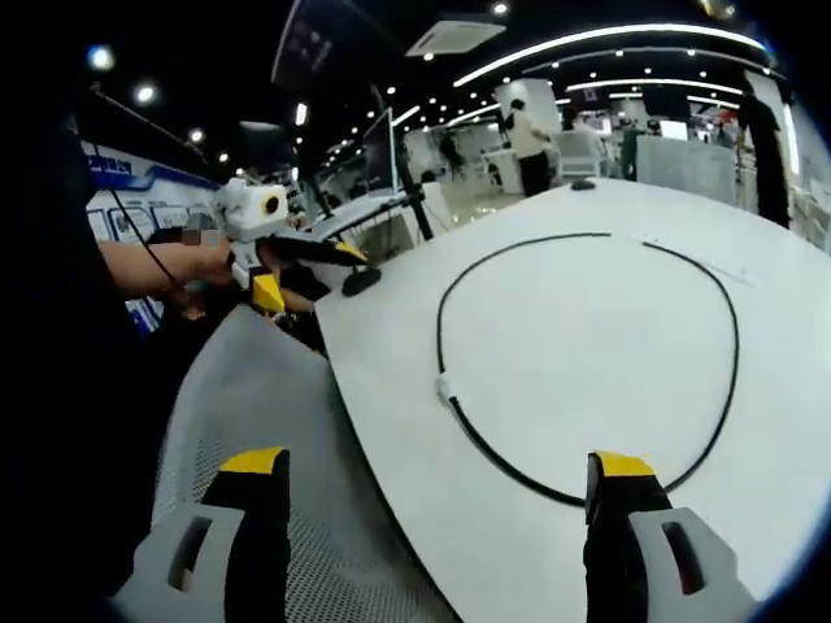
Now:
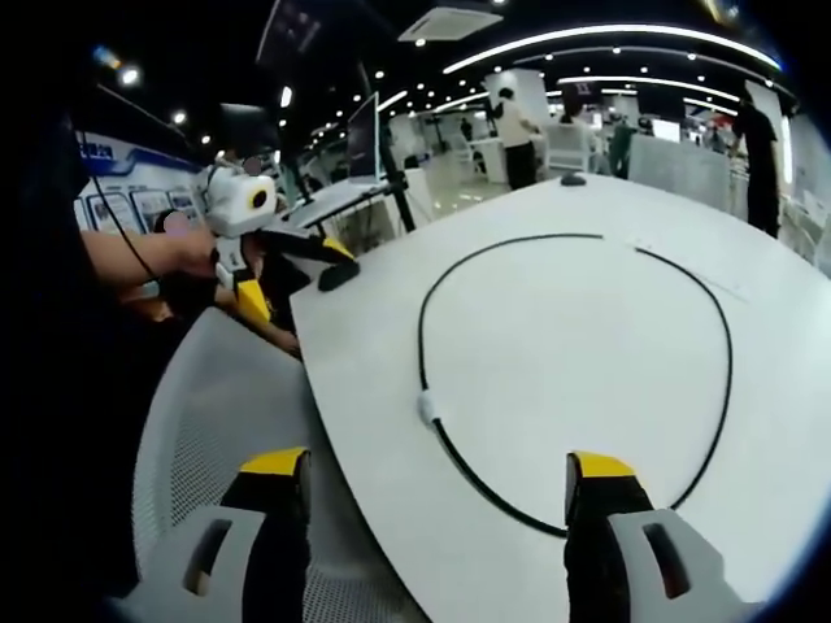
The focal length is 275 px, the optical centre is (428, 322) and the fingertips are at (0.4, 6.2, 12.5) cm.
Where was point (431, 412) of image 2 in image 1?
[447, 392]
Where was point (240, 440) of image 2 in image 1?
[268, 429]
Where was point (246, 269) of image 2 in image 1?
[261, 266]
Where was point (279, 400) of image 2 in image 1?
[306, 396]
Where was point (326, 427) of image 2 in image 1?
[352, 421]
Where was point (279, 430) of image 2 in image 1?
[305, 424]
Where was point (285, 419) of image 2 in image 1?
[311, 414]
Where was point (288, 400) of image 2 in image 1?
[315, 395]
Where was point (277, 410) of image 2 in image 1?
[303, 406]
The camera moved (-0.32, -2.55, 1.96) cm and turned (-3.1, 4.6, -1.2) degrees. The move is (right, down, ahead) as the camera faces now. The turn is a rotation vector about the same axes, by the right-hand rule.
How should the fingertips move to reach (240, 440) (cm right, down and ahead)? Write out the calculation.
In image 1: (268, 429)
Lens distortion: too large to triangulate
Estimated depth ≈ 20.2 cm
Right of the camera ≈ -18.2 cm
Down from the camera ≈ 11.4 cm
Offset = (right, down, depth) - fingertips = (-18.2, 11.4, 20.2) - (0.4, 6.2, 12.5) = (-18.6, 5.2, 7.7) cm
Is that point where the fingertips would close? no
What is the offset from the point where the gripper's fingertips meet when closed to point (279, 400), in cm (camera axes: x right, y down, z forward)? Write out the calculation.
In image 1: (306, 396)
Lens distortion: too large to triangulate
Estimated depth ≈ 29.0 cm
Right of the camera ≈ -18.1 cm
Down from the camera ≈ 9.5 cm
Offset = (right, down, depth) - fingertips = (-18.1, 9.5, 29.0) - (0.4, 6.2, 12.5) = (-18.5, 3.3, 16.5) cm
Is that point where the fingertips would close? no
